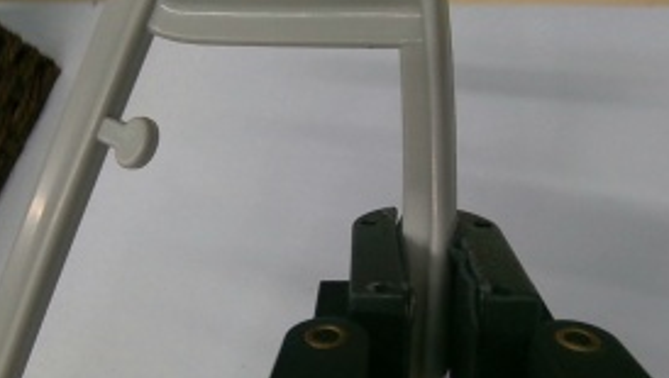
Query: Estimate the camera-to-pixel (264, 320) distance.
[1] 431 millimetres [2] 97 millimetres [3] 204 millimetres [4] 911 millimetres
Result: [3]
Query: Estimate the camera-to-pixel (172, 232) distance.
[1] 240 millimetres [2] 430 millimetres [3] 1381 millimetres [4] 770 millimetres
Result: [1]
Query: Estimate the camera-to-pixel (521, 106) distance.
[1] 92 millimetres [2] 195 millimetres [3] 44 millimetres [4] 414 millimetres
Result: [2]
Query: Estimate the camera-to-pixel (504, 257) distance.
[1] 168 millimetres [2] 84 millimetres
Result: [2]
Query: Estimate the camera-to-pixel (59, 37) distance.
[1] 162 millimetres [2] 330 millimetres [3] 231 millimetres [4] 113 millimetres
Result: [2]
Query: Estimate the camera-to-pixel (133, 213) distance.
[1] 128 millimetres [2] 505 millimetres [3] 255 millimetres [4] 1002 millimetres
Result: [3]
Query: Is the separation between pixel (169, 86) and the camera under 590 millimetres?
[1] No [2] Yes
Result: [2]
